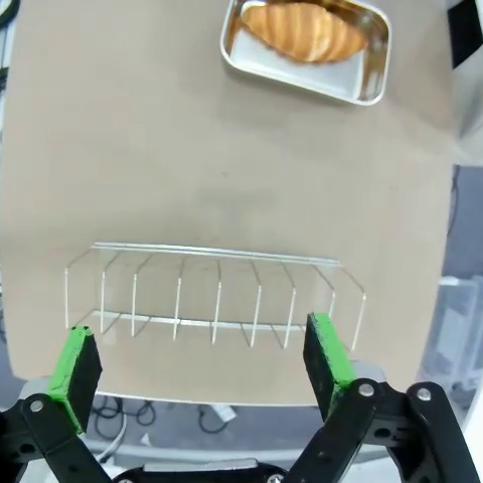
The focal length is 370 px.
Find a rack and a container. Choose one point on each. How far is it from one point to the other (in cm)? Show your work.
Rack: at (214, 291), depth ≈ 43.3 cm
Container: at (355, 81), depth ≈ 39.6 cm
Offset across the image ≈ 31.1 cm
Depth offset = 43.3 − 39.6 = 3.7 cm
Distance = √(offset across the image² + depth offset²) = √(31.1² + 3.7²) = 31.3 cm
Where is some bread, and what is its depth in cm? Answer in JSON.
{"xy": [302, 30], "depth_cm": 34.5}
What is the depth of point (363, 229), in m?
0.420
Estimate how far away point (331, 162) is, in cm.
41.1
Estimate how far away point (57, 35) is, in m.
0.396
